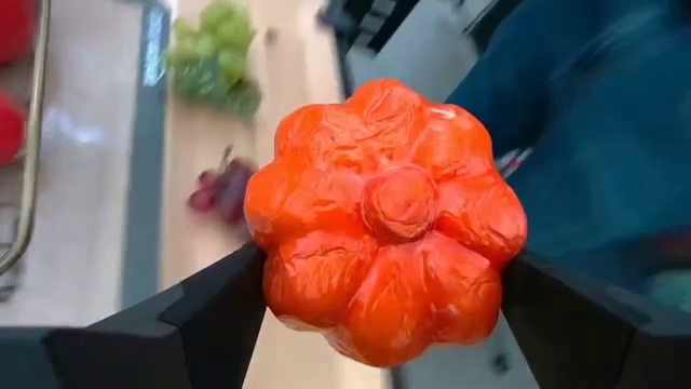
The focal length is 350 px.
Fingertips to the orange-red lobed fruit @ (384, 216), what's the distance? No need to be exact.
0.03 m
